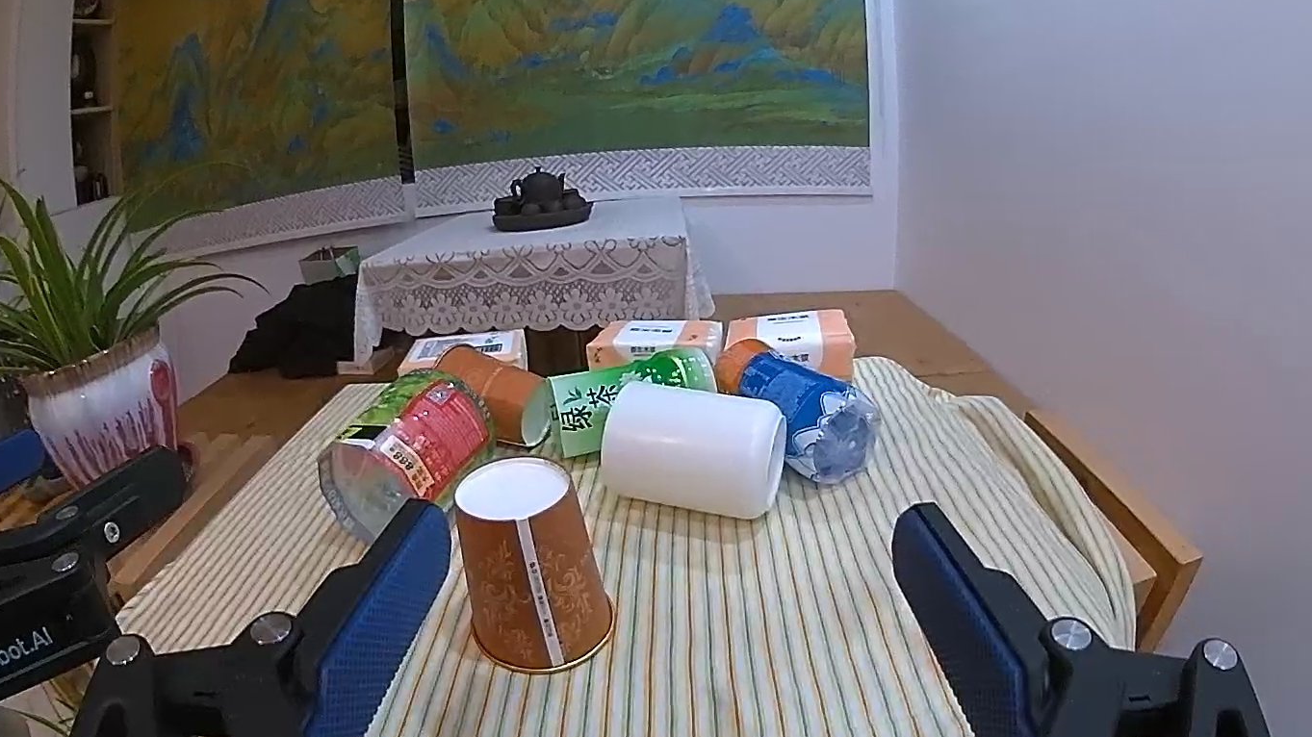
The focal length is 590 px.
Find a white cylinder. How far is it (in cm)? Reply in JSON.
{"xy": [684, 448], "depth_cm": 33.0}
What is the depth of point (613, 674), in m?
0.240
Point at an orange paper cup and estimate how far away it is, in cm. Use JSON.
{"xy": [540, 605], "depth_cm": 23.1}
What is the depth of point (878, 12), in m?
1.607
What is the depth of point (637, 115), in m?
1.735
